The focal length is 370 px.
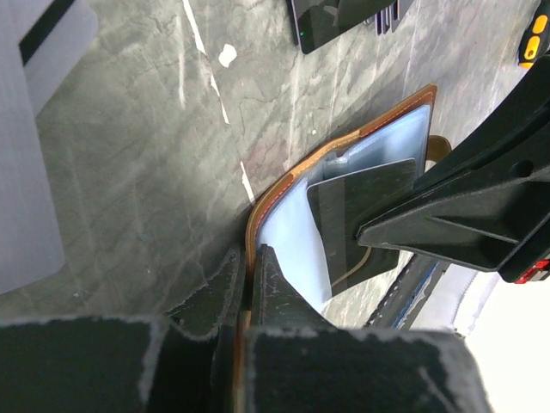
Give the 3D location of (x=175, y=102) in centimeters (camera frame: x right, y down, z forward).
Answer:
(-2.9, -3.1, 10.9)

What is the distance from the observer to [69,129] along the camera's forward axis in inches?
3.52

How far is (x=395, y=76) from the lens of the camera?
209 mm

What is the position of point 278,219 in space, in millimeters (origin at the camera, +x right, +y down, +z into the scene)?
(1, 6, 162)

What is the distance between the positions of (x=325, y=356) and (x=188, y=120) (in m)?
0.097

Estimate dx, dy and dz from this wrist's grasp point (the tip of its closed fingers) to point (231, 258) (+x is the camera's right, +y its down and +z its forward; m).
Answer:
(-0.006, -0.001, -0.027)

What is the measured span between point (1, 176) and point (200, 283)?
87 millimetres

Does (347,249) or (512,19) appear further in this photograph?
(512,19)

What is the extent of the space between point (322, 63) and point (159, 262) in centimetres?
10.3

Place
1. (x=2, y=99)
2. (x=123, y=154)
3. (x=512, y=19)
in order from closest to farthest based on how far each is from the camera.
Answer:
(x=2, y=99) → (x=123, y=154) → (x=512, y=19)

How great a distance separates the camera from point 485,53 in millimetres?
324

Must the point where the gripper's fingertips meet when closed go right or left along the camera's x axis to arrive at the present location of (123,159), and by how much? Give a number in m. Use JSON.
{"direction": "left", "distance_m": 0.034}

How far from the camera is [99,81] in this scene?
9.1 centimetres

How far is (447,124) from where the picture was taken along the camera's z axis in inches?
11.98

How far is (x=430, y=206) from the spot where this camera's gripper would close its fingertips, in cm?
9.2

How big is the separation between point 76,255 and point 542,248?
203 mm

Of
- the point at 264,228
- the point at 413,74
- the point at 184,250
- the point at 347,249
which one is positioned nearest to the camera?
the point at 184,250

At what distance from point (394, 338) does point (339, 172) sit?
0.499ft

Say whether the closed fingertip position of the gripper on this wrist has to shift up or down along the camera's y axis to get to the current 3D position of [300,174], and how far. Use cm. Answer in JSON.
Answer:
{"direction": "up", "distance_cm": 3.3}

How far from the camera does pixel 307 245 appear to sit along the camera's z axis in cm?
18.7

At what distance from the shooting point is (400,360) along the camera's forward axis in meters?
0.032

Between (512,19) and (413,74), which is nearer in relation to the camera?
(413,74)

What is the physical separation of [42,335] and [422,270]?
40.6cm

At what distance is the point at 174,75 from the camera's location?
10.6cm

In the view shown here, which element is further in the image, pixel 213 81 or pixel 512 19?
pixel 512 19

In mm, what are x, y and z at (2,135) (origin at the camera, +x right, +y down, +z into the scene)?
(-49, -13, 65)

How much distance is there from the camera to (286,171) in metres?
0.161
